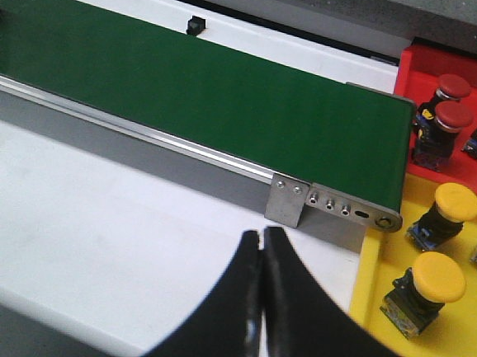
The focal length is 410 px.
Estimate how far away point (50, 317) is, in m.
0.32
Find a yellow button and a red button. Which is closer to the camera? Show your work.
Yellow button: pixel (439, 279), depth ~ 28.9 cm
Red button: pixel (455, 86), depth ~ 44.7 cm
Comparison: 28.9 < 44.7
Answer: yellow button
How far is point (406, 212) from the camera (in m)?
0.42
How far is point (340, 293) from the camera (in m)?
0.36
